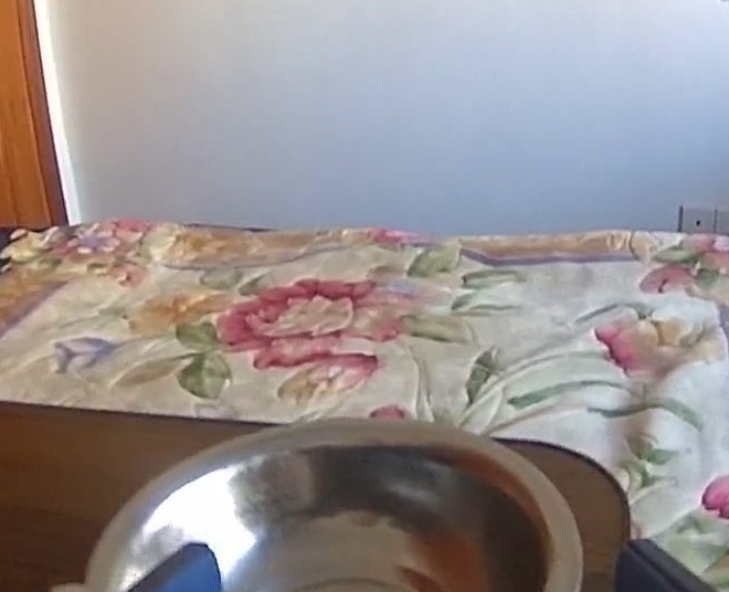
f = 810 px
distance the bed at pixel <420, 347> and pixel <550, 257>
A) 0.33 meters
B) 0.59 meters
A

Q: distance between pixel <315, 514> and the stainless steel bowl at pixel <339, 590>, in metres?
0.02 meters.

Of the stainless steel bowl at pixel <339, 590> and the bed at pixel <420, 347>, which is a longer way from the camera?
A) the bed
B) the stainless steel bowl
A

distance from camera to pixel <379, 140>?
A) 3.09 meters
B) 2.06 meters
B

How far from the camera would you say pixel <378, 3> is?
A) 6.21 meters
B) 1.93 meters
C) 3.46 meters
B

